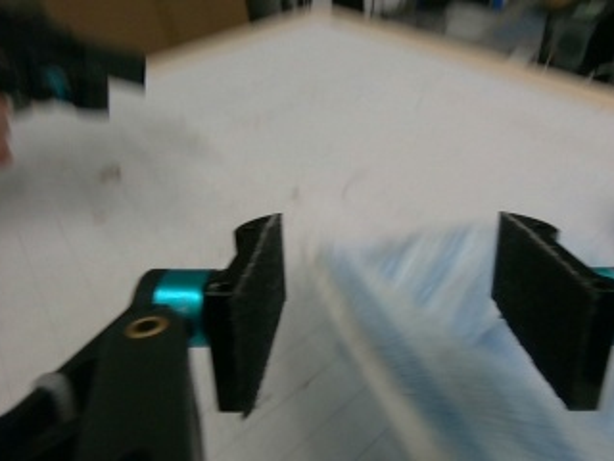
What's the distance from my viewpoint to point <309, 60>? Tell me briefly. Point <309, 60> is at a depth of 47.0 cm.
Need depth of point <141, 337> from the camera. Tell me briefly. From where the picture was taken, point <141, 337> is about 6.4 cm away.
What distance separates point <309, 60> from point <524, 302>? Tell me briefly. distance from point <309, 60> to point <524, 302> is roughly 43.9 cm
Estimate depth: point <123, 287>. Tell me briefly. From where the picture was taken, point <123, 287> is about 25.1 cm away.
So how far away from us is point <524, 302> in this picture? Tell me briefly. Looking through the camera, point <524, 302> is about 8.6 cm away.
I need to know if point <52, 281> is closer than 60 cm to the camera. yes
